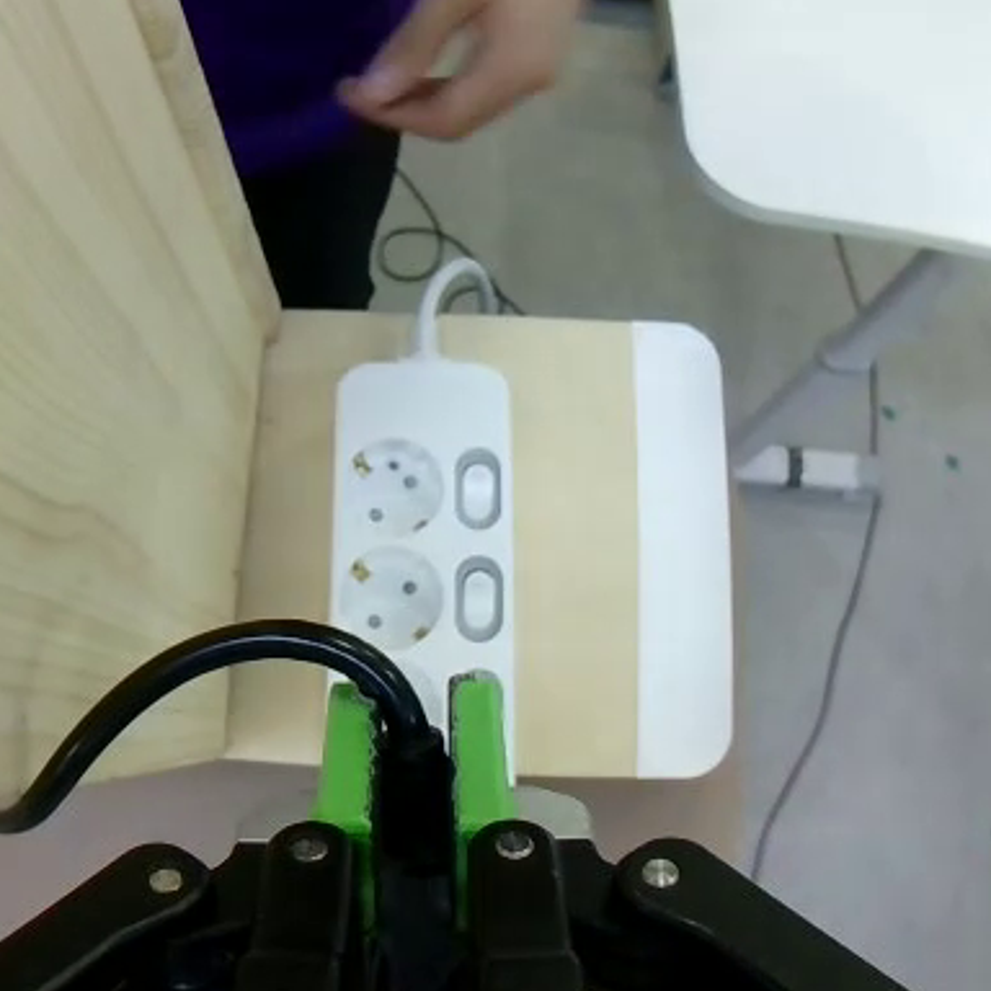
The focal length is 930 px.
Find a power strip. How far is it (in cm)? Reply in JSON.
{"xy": [421, 434], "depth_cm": 35.9}
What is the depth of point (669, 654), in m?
0.371
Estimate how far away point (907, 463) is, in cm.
133.7
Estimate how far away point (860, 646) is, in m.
1.267
